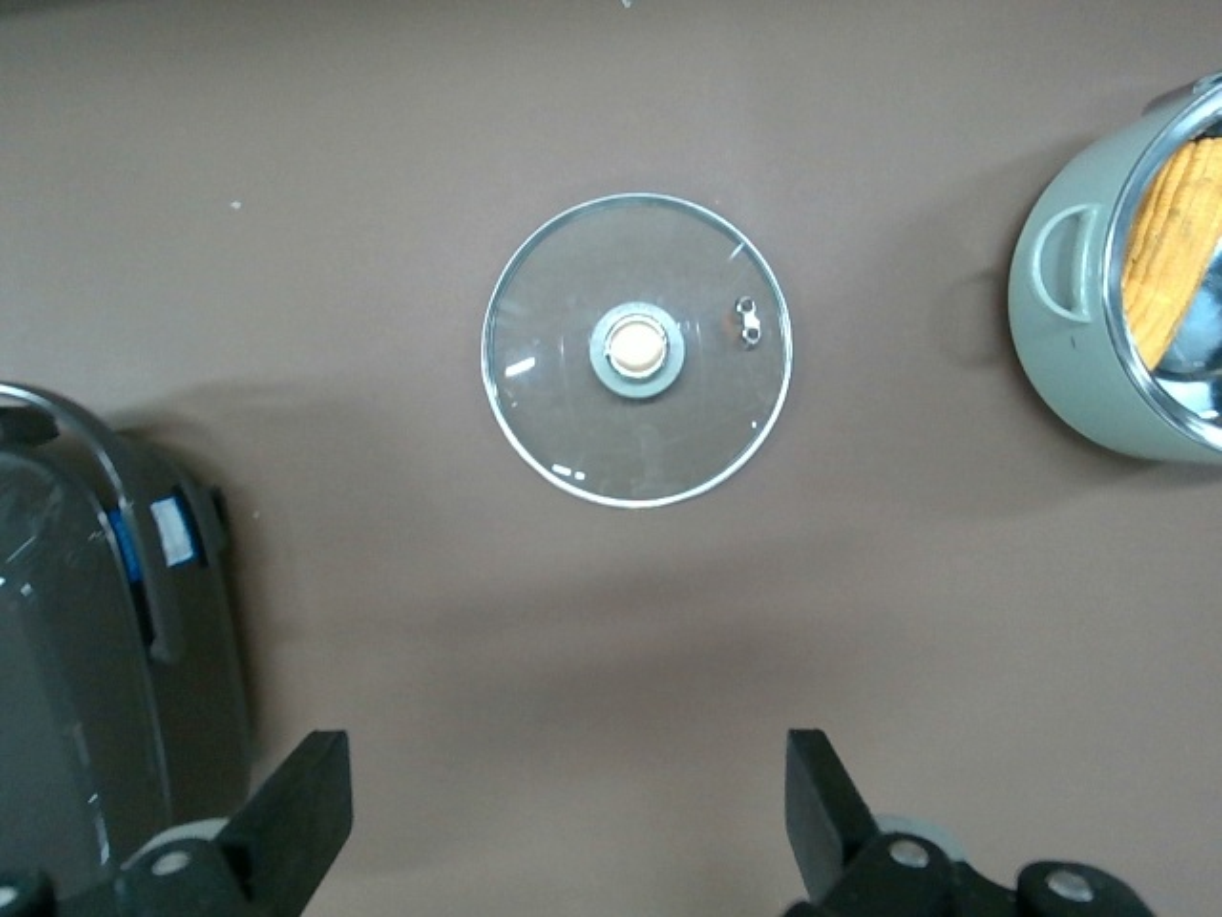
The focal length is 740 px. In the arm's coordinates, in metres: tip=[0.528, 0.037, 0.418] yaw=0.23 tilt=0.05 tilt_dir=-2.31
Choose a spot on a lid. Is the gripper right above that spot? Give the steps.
Lid: at (634, 346)
Going straight down, the gripper lands at: (625, 484)
Offset right in the image ≈ 0.010 m
Offset up in the image ≈ 0.105 m
Image right, in the arm's axes = (cos(yaw), sin(yaw)) = (cos(0.23), sin(0.23)) = (0.974, 0.228)
Image up, in the arm's axes = (-sin(yaw), cos(yaw)) = (-0.228, 0.974)
Move = offset right * image right + offset up * image up = 0.010 * (0.974, 0.228) + 0.105 * (-0.228, 0.974) = (-0.014, 0.105) m
Target = tip + move = (0.528, 0.037) + (-0.014, 0.105) = (0.514, 0.142) m
Length of the move = sqrt((-0.014)^2 + 0.105^2) = 0.106 m
Lined up (within 0.02 m)? 0.106 >= 0.02, so no
